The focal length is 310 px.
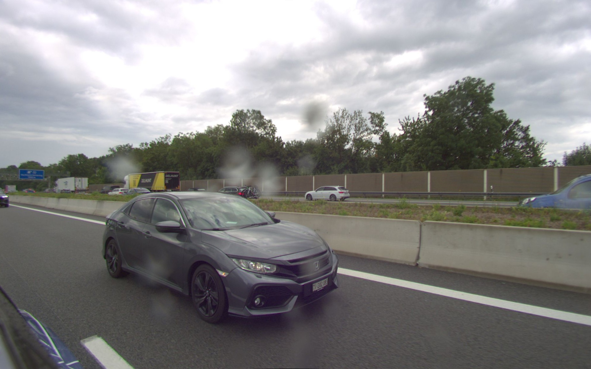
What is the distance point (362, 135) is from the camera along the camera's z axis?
46.2 metres

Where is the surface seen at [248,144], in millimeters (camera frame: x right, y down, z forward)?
(-8046, -7098, 58279)

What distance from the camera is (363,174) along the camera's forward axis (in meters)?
42.2

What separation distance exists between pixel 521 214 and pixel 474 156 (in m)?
29.1

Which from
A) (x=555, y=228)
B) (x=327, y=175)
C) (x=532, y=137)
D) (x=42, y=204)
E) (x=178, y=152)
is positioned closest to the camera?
(x=555, y=228)

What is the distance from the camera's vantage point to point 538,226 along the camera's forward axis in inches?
184

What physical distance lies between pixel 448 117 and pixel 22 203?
151 feet

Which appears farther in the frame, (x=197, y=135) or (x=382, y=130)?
(x=197, y=135)

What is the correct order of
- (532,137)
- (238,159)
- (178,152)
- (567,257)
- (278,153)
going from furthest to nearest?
(178,152) → (238,159) → (278,153) → (532,137) → (567,257)

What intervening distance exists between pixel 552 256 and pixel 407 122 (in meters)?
38.7

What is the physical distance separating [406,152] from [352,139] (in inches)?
309

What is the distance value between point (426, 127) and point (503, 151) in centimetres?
1084

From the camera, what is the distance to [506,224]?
18.1ft

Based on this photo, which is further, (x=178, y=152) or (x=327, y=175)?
(x=178, y=152)

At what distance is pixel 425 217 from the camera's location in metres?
7.01

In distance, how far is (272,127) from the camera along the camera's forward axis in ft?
194

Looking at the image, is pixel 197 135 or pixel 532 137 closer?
pixel 532 137

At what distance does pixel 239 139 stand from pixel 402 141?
2729 cm

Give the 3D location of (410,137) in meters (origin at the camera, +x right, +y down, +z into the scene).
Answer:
(16.10, -5.99, 41.32)

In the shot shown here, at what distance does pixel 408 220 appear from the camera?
263 inches

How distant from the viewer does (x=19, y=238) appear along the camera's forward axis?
959cm

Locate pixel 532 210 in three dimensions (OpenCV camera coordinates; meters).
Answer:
(5.96, 0.65, 7.57)

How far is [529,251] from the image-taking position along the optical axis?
4.63m
